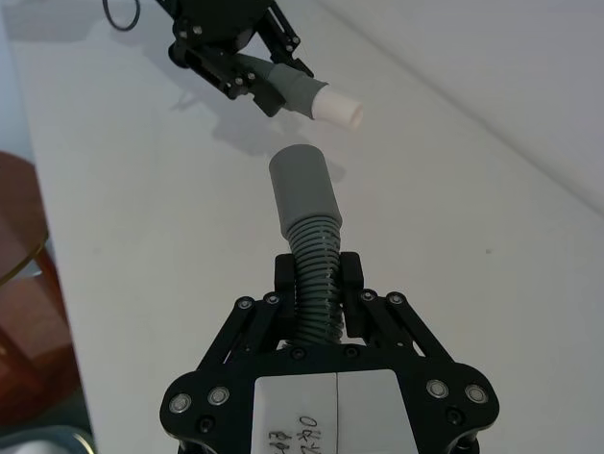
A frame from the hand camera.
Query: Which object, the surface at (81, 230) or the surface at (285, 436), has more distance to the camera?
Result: surface at (81, 230)
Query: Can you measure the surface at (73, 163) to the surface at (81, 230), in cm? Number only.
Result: 9.0
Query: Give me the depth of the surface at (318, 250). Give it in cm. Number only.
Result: 16.3
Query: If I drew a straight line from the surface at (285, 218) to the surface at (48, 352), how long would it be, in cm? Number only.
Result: 81.0
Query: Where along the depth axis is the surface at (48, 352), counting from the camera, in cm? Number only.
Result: 75.4
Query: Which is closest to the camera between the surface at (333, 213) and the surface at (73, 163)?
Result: surface at (333, 213)
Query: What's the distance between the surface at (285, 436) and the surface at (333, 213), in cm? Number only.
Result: 9.9
